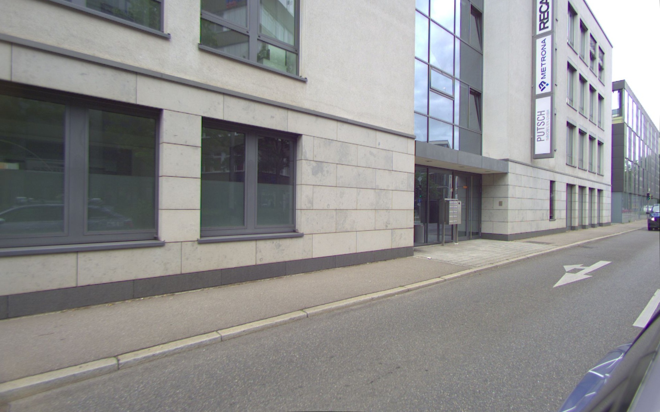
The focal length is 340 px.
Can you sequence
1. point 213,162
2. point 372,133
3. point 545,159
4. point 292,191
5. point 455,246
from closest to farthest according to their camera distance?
1. point 292,191
2. point 372,133
3. point 213,162
4. point 455,246
5. point 545,159

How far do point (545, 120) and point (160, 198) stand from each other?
1654 centimetres

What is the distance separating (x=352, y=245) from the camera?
802 cm

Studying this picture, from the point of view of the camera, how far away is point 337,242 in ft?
25.2

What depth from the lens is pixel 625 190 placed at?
32.7m

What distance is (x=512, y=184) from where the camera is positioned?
14230mm

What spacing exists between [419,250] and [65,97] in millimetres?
8948

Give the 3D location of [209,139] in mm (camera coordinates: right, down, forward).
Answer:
(-3078, -1579, 9012)

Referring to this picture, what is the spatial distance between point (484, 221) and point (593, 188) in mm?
16175

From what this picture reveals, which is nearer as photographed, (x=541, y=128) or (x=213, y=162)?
(x=213, y=162)

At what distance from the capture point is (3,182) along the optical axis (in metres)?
4.26

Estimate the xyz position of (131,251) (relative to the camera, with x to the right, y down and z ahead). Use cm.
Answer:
(-283, 69, 497)

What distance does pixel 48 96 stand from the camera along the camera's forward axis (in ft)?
14.8

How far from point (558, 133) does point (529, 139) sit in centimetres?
434

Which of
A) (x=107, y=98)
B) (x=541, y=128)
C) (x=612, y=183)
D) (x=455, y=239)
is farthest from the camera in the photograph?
(x=612, y=183)

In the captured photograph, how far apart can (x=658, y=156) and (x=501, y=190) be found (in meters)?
52.6

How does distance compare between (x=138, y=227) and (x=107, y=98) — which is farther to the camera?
(x=138, y=227)

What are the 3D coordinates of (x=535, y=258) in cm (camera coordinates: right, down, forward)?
(612, 157, 995)

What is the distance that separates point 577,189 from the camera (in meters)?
21.2

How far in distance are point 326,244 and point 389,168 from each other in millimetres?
2817

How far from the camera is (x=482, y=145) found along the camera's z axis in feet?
49.3

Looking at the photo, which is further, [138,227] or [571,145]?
[571,145]

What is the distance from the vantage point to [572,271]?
7854 mm
